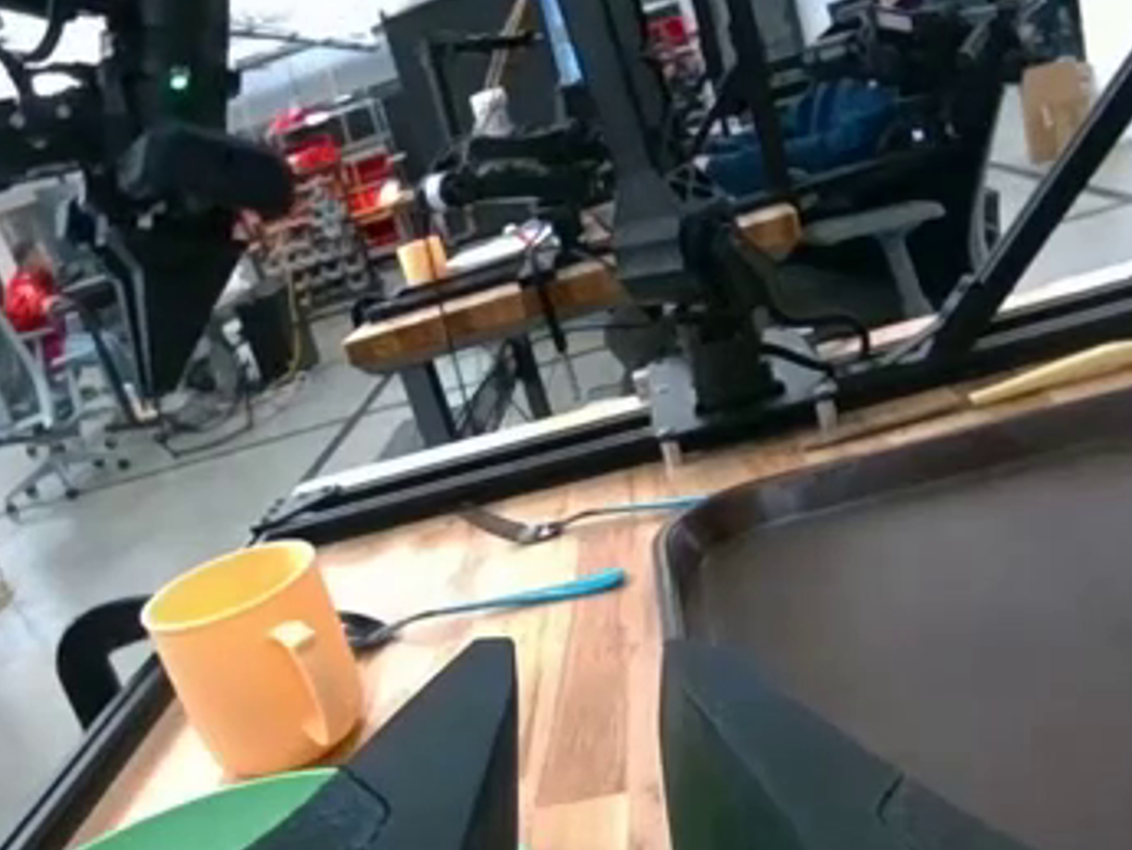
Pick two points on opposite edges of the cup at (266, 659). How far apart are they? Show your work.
Physical size ≈ 8.0 cm
Edges: (178, 691), (341, 633)
Size in the image = sqrt((341 - 178)^2 + (691 - 633)^2) = 173 px
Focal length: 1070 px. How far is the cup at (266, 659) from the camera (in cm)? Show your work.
Depth = focal length * physical size / size in the image = 1070 * 8.0 / 173 = 49.5 cm
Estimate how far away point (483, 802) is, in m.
0.077
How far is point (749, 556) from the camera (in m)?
0.569
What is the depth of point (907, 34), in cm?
160.6
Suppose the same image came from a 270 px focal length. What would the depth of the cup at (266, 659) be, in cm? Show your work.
Depth = focal length * physical size / size in the image = 270 * 8.0 / 173 = 12.5 cm
